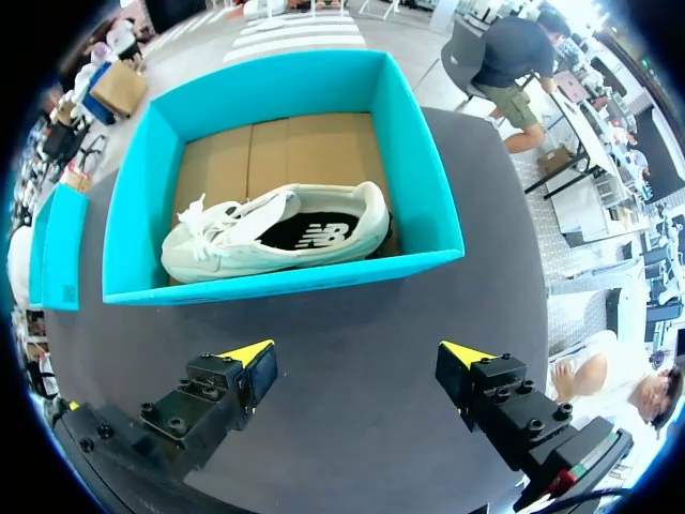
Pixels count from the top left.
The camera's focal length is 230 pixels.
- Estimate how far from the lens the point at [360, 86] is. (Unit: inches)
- 10.7 inches
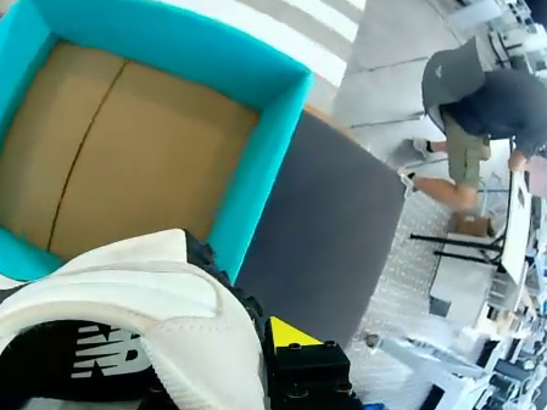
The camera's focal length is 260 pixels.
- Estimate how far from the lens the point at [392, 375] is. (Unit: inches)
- 62.1 inches
